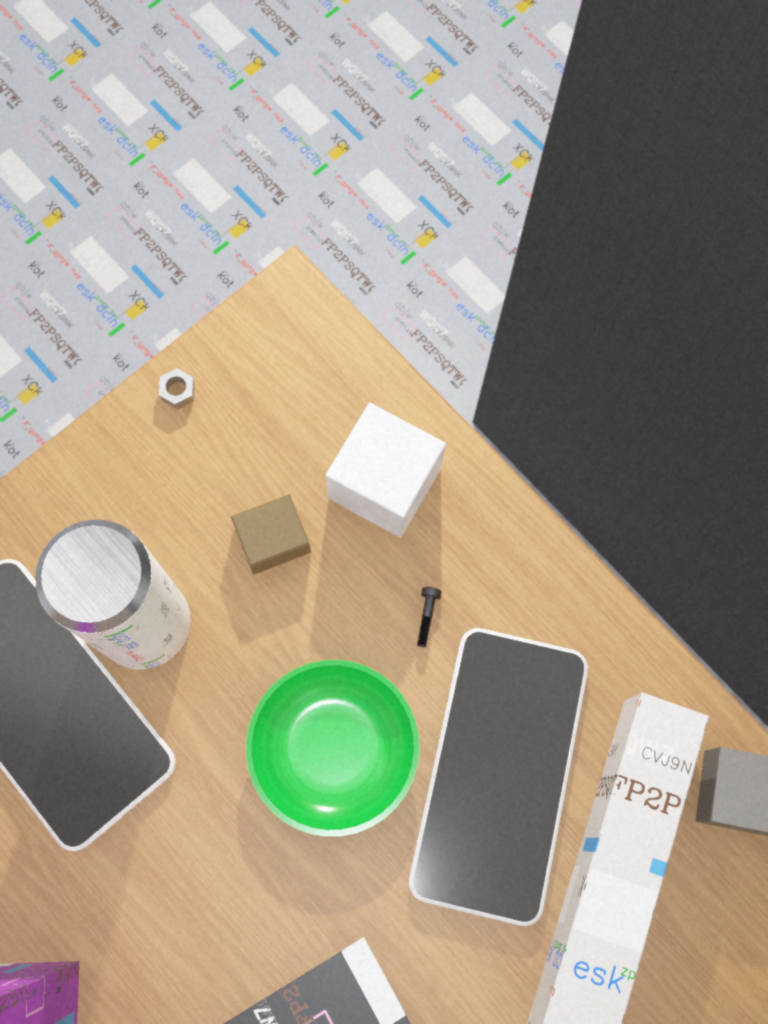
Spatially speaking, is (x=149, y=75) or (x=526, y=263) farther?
(x=149, y=75)

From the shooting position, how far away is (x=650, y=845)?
598 mm

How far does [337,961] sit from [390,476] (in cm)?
25.5

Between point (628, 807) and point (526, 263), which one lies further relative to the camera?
point (526, 263)

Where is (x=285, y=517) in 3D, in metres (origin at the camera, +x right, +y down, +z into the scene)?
(-0.055, 0.003, 0.663)

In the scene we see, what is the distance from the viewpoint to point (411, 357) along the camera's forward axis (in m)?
1.621

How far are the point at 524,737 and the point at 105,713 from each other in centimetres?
22.9

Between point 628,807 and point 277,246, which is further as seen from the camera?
point 277,246

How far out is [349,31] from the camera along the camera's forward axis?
1755 millimetres

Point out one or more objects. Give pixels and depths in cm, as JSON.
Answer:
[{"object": "nut", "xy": [170, 381], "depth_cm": 70.1}, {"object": "bolt", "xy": [427, 613], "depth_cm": 66.4}]

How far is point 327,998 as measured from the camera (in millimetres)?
610

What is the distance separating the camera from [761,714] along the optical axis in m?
1.484

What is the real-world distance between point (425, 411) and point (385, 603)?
11.8 centimetres

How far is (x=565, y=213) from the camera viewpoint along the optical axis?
1.003 meters

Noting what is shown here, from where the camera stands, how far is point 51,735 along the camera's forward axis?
0.644 metres

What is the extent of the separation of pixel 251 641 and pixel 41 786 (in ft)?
0.445

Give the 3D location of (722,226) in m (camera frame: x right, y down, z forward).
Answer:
(0.239, -0.201, 0.838)

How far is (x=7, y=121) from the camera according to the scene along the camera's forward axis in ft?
5.600
